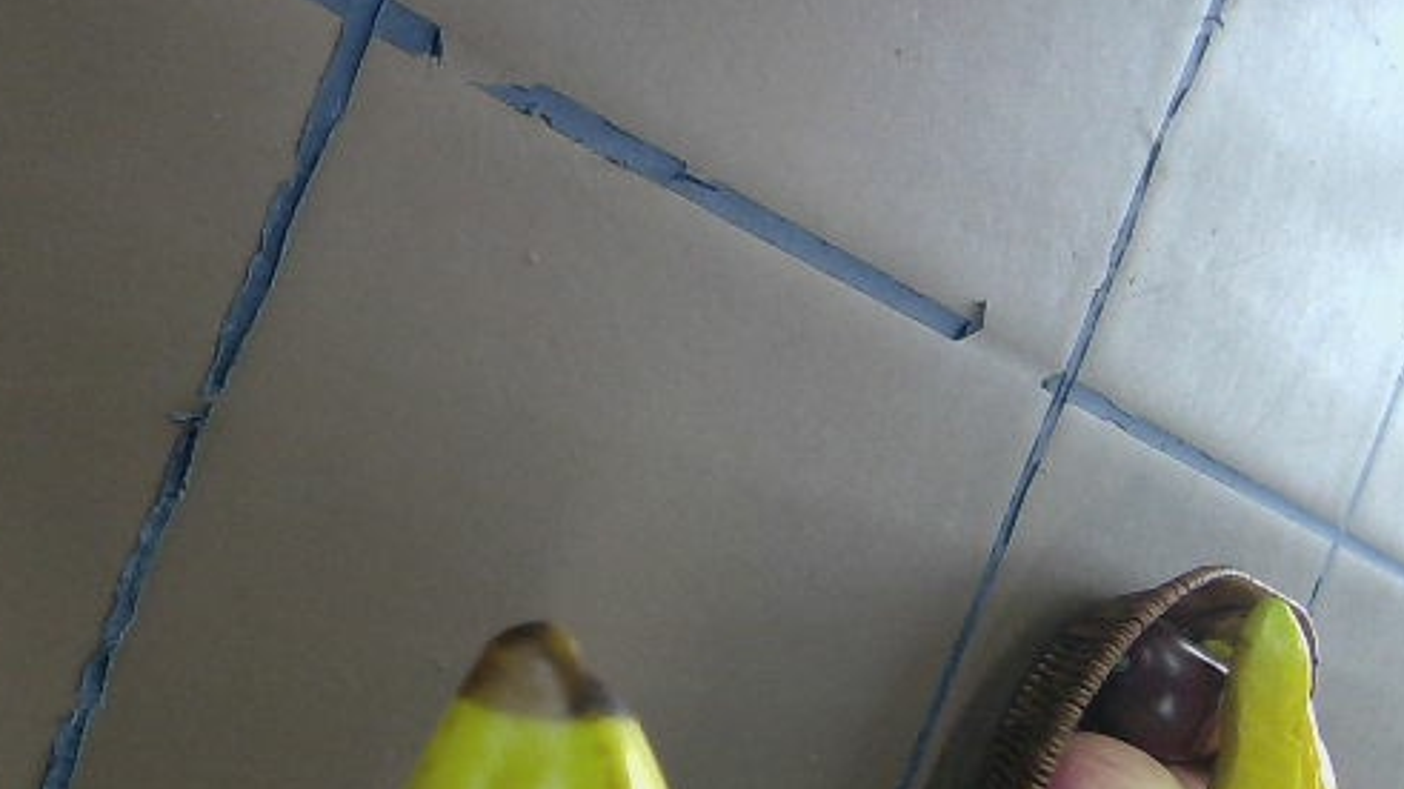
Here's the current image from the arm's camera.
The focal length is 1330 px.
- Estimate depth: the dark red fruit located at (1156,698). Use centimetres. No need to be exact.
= 59
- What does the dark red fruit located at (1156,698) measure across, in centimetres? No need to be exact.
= 5
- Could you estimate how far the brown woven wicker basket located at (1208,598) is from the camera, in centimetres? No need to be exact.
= 63
